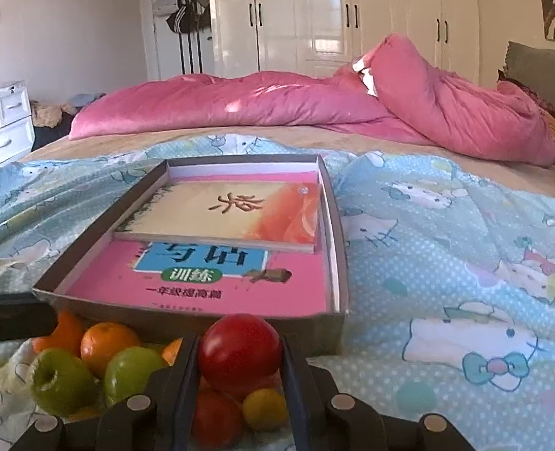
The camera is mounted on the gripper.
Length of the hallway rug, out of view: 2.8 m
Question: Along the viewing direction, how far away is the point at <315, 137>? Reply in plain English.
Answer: Close to 66.4 centimeters.

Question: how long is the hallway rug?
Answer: The hallway rug is 2.8 m long.

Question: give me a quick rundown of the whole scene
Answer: A gripper is holding a shiny red fruit above a group of red, green and orange fruit on a bed. Behind the fruit is a shallow open box with books in it, sitting on a light blue cartoon-print sheet. A bunched-up pink quilt lies further back, with pale cabinet doors behind the bed.

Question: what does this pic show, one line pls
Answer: A gripper holds a red fruit over other fruit on a bed, in front of a shallow box with books in it.

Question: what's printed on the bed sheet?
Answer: White cartoon cats with bows

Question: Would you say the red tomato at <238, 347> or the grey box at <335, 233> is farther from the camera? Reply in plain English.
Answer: The grey box is the farther one.

